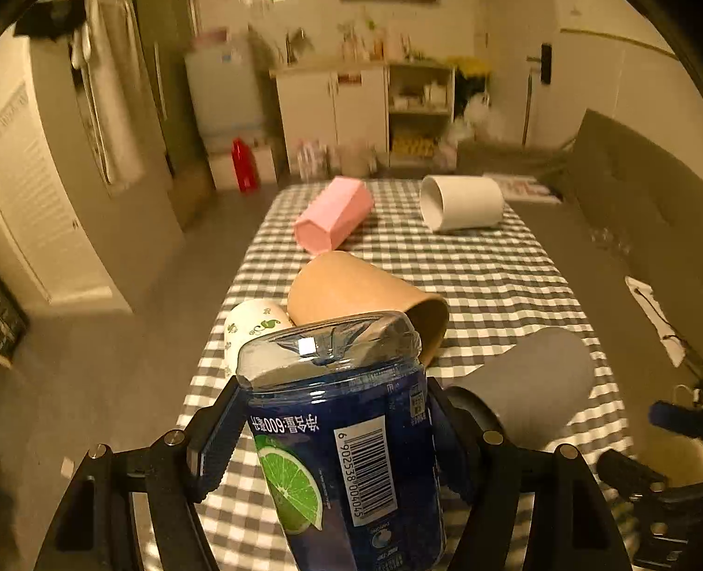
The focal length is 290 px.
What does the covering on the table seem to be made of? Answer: It seems to be made of woven fabric.
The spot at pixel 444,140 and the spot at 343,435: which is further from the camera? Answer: spot at pixel 444,140
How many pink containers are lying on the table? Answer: Just one.
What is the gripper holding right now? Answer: An upside-down blue plastic bottle.
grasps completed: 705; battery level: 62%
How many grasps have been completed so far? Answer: The robot has completed 705 grasps so far.
